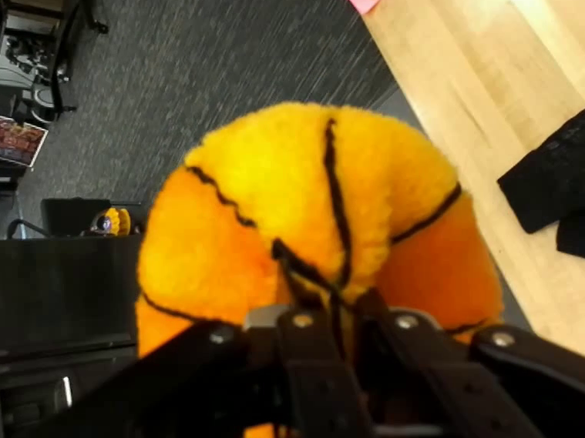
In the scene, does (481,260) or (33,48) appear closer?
(481,260)

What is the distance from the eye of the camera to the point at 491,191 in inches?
28.51

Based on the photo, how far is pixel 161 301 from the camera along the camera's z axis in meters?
0.16

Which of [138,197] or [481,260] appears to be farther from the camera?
[138,197]

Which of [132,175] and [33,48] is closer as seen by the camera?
[132,175]

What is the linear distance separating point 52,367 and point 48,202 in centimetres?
113.2

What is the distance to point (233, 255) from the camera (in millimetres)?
155

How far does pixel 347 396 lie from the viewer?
95 millimetres

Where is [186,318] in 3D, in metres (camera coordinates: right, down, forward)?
(-0.030, 0.028, 0.156)

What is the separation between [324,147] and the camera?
159mm

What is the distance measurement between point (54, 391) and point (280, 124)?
82.23 inches

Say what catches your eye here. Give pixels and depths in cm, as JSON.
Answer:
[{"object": "soft ball", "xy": [314, 212], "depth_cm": 14.9}]

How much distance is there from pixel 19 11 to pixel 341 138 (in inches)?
158.48

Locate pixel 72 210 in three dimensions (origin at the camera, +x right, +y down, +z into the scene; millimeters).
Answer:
(-1162, -47, 2871)

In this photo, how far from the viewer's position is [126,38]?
3489mm

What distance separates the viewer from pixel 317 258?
0.14 metres

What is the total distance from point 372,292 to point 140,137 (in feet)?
11.18

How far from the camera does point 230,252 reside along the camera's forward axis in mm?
156
